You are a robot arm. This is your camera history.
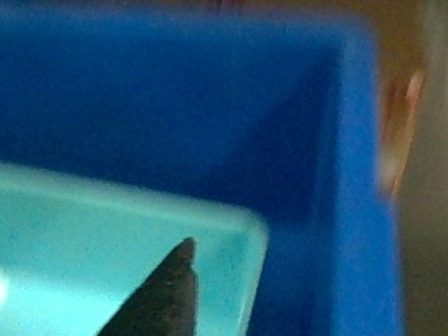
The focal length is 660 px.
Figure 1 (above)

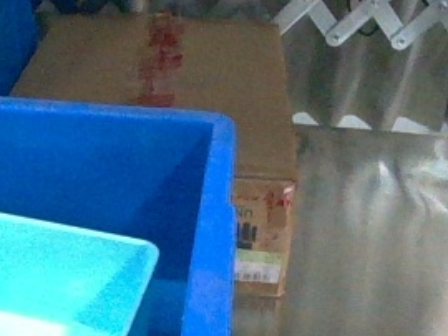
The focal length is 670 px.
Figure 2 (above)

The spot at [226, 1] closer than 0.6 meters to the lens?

no

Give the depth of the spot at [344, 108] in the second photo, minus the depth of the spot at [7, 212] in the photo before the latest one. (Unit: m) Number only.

1.436

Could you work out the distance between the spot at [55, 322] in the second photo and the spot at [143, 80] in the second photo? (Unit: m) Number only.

0.444

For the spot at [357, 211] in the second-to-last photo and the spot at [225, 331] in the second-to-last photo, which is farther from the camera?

spot at [225, 331] in the second-to-last photo

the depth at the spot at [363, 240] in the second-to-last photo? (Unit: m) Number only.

0.252

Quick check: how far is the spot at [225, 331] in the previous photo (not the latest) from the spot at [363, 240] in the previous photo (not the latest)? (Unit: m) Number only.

0.156

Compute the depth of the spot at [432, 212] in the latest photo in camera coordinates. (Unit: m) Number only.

0.998

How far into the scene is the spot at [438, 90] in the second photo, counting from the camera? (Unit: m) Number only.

1.785

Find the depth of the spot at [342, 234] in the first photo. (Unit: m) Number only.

0.255

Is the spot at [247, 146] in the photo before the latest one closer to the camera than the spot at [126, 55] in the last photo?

yes

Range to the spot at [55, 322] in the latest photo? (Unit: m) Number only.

0.537

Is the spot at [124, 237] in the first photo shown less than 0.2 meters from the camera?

no

